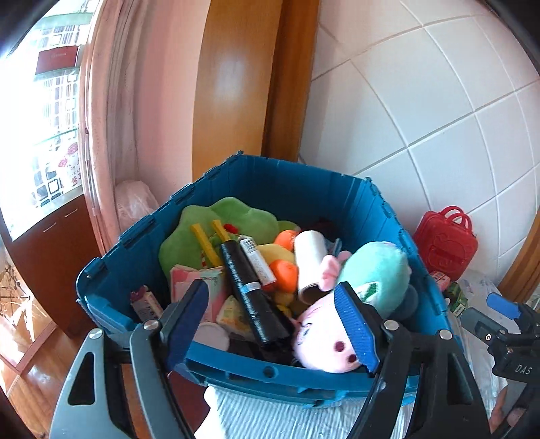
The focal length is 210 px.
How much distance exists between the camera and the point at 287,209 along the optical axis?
611 millimetres

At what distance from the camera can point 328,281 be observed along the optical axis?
207 mm

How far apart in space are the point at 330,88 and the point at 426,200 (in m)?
0.625

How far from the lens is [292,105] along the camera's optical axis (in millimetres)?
596

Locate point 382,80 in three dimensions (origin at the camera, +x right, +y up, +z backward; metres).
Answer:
(0.421, 0.548, -0.543)

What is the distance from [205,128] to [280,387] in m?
0.722

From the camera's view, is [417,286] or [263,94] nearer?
[417,286]

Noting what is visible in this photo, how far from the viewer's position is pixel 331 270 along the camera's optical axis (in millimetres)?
212

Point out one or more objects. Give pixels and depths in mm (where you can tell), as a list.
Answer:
- black roll [250,294]
- green plush cushion [243,215]: 330 mm
- plush pig [324,338]
- white tube [311,257]: 248 mm
- blue crate [304,182]: 566 mm

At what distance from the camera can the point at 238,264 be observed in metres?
0.230

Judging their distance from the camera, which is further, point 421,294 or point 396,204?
point 396,204

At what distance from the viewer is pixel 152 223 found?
0.240m

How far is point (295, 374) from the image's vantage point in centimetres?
12.4

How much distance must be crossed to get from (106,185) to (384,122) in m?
1.368

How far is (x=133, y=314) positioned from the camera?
0.652 feet

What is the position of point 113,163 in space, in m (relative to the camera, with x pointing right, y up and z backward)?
(-0.908, 0.371, -0.905)

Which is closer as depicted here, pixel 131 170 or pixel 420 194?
pixel 420 194

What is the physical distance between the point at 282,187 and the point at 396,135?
522mm
